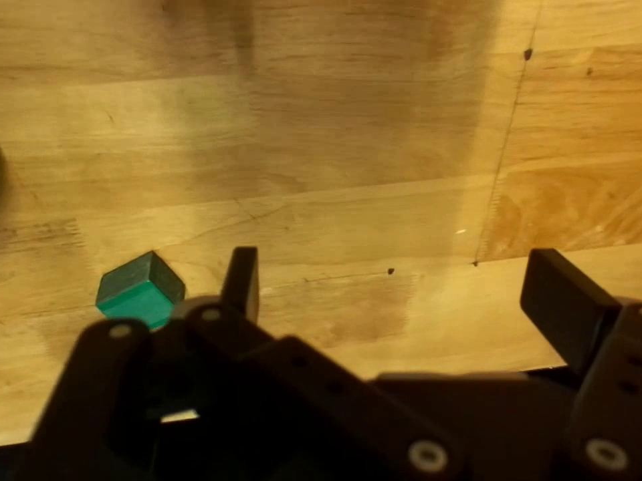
So how far is the spot at pixel <587, 265> from the spot at pixel <382, 258> in mm? Reply in plain English.
=> roughly 170mm
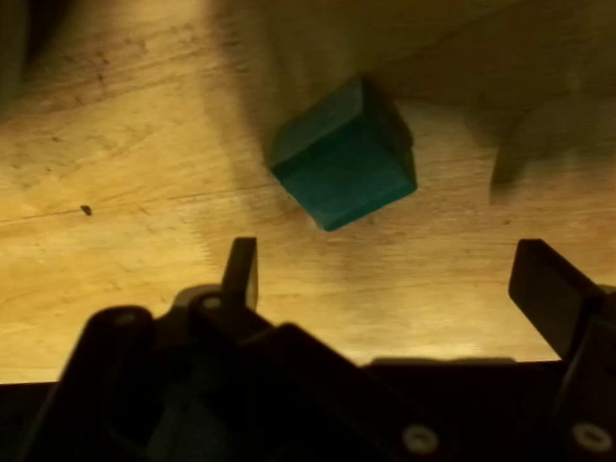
So how far is the spot at pixel <414, 151> from the spot at pixel <86, 309> in mm? Reply in plain English.
=> roughly 210mm
